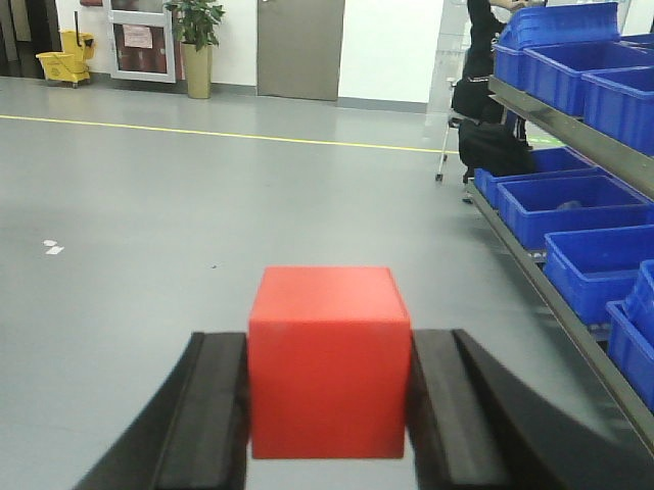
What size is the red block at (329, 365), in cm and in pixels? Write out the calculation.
True size ≈ 4.2 cm
Opposite edges: (329, 267), (329, 457)
Size in pixels = 457 − 267 = 190 px
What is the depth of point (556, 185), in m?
2.149
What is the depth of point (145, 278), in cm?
198.7
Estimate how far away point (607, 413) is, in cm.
147.9
